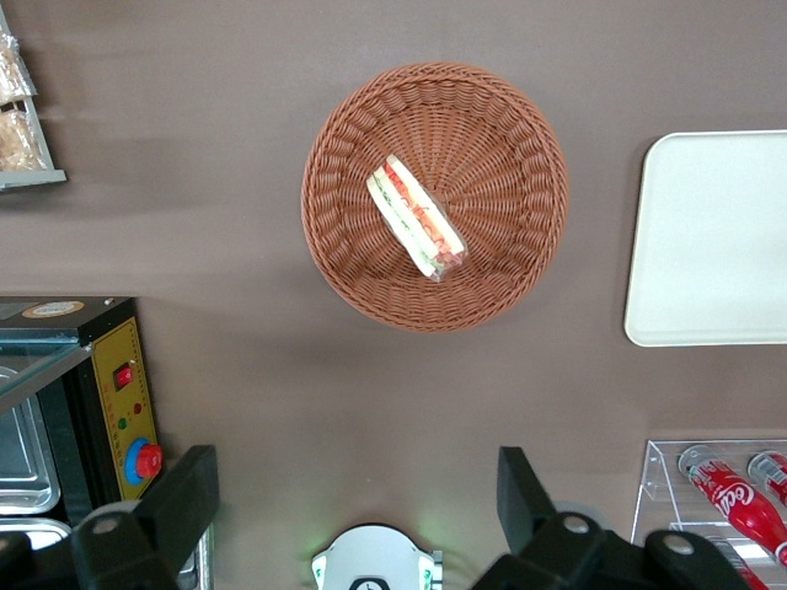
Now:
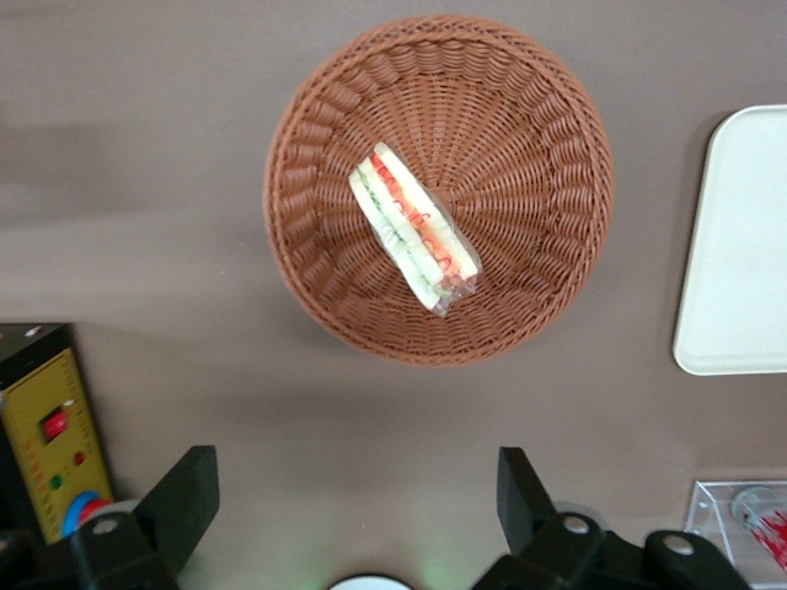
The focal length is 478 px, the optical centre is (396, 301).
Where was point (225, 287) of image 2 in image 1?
[263, 268]
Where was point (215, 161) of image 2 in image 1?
[261, 168]
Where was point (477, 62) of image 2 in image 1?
[465, 96]
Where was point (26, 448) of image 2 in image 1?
[104, 390]
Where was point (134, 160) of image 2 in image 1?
[197, 166]
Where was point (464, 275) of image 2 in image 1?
[454, 252]
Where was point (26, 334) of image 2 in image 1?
[104, 303]
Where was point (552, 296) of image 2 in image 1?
[523, 276]
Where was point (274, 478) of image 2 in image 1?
[295, 434]
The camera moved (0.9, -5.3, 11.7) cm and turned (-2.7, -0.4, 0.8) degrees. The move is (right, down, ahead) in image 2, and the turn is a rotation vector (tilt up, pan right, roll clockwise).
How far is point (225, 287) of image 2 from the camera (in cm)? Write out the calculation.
In image 1: (263, 268)
Lens distortion: small
Without the rotation = (263, 268) rotated by (2.7, 0.4, -0.8) degrees = (265, 247)
Shift in x = 265 - 225 = 40 px
Pixels from centre = 265 - 396 = -131 px
Depth = (focal length * move right - pixels from centre * move ahead) / shift = (478 * 0.9 - (-131) * 11.7) / 40 = (430.2 - (-1532.7)) / 40 = 1962.9 / 40 = 49.1 cm
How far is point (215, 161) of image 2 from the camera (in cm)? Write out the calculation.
In image 1: (261, 168)
Lens distortion: small
Without the rotation = (261, 168) rotated by (2.7, 0.4, -0.8) degrees = (261, 146)
Shift in x = 261 - 215 = 46 px
Pixels from centre = 261 - 396 = -135 px
Depth = (focal length * move right - pixels from centre * move ahead) / shift = (478 * 0.9 - (-135) * 11.7) / 46 = (430.2 - (-1579.5)) / 46 = 2009.7 / 46 = 43.7 cm
